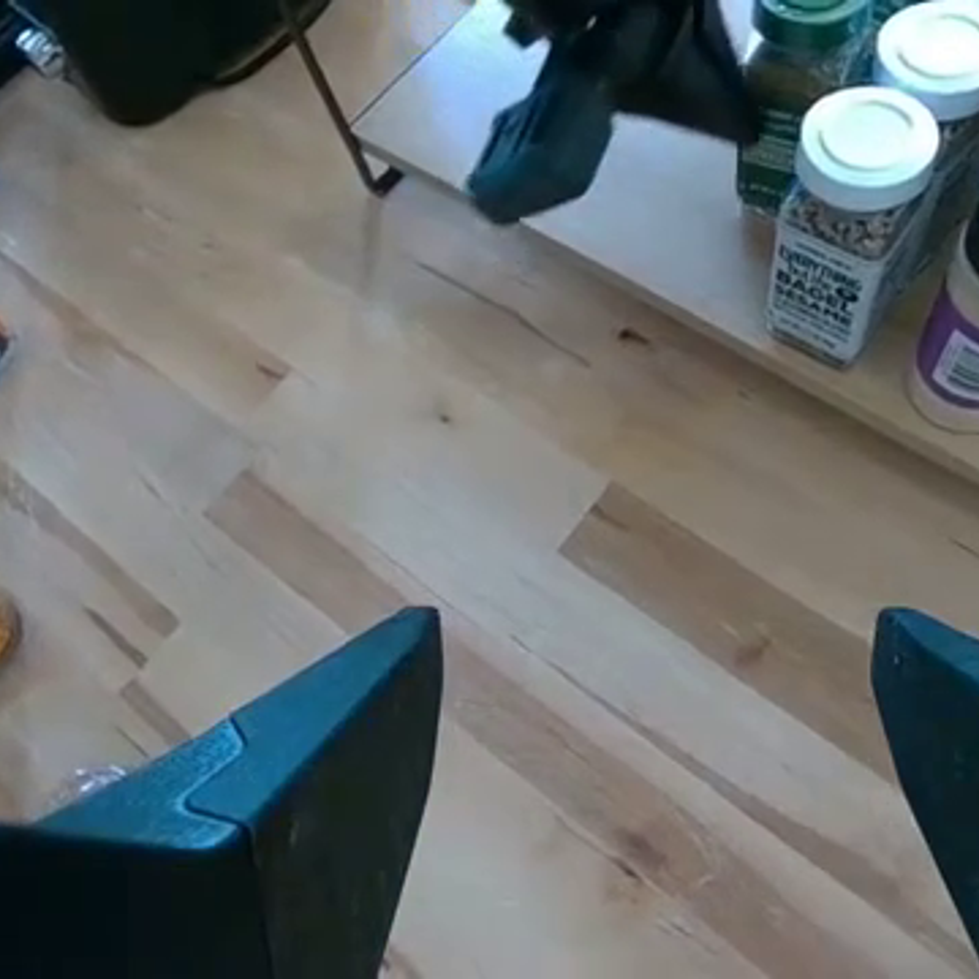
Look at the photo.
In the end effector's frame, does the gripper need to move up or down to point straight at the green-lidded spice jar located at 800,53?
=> Up.
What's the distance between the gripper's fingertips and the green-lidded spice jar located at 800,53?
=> Roughly 290 millimetres.
